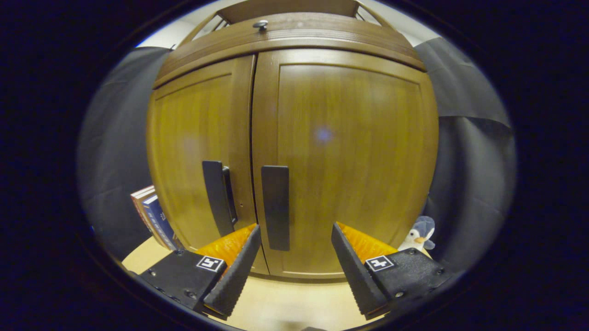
Operator: What depth does the camera see the spot at (385, 191) at? A rough figure will do. Tell me briefly.
Robot: Close to 17 cm.
Operator: how far is it the spot at (385, 191) to the spot at (326, 164)
A rough figure will do. Tell me briefly.
Robot: Close to 10 cm.
Operator: Can you tell how far the spot at (326, 164) is from the camera? A rough figure will do. Tell me briefly.
Robot: Around 17 cm.
Operator: From where this photo was taken, how far away is the spot at (251, 199)? A rough figure will do. Tell me briefly.
Robot: Approximately 20 cm.
Operator: how far away is the spot at (340, 241) from the camera in this shot
A rough figure will do. Tell me briefly.
Robot: Depth: 11 cm.
Operator: For the spot at (182, 120) and the spot at (231, 271), which is farther from the camera? Tell me briefly.
Robot: My answer is the spot at (182, 120).
Operator: Could you tell me how far apart the spot at (251, 199) and the spot at (296, 175) really are? A rough figure will do. Tell me briefly.
Robot: 8 cm or so.
Operator: Is distance camera to the spot at (296, 175) smaller than 7 cm? Write 1 for yes and 0 for no.
Robot: 0
